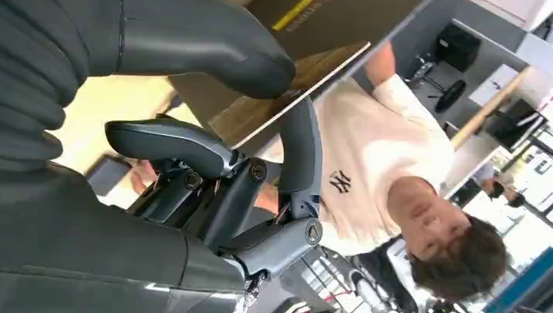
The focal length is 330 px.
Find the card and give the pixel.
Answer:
(291, 94)

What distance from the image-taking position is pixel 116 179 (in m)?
0.53

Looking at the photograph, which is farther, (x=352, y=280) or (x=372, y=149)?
(x=352, y=280)

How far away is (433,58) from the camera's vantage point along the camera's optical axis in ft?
9.65

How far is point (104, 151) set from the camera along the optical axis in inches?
19.90

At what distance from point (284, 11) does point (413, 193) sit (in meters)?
0.54

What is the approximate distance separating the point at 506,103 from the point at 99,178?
3127 mm

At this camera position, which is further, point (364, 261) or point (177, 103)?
point (364, 261)

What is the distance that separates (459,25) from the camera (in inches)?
107.32

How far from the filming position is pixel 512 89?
2.54 meters

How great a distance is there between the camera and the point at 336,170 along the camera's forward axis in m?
0.93

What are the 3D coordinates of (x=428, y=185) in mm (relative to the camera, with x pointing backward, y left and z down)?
(-829, -387, 74)

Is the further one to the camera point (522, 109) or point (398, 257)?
point (522, 109)

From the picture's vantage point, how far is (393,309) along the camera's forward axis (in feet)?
5.85

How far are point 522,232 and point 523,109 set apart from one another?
3.18m

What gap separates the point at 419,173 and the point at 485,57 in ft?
7.92

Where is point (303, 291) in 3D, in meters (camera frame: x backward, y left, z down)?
(-3.477, -0.287, 1.426)

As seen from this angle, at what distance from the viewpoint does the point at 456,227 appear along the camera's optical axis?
67.0 centimetres
